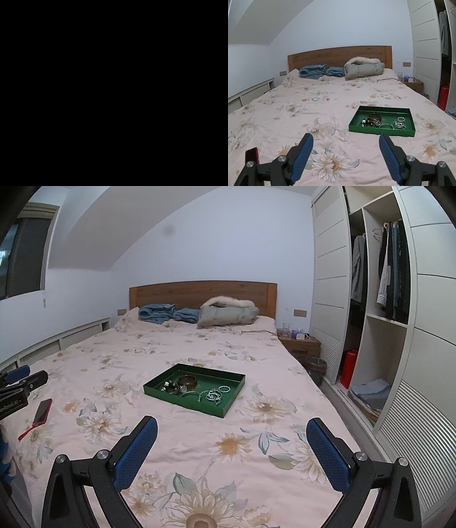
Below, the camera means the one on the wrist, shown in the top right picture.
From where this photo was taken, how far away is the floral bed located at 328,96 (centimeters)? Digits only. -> 102.2
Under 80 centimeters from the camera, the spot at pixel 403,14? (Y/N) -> N.
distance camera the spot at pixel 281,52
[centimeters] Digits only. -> 204.9
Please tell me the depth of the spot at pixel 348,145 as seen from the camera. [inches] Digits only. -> 16.7
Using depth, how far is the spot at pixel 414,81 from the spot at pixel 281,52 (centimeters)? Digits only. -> 248.4
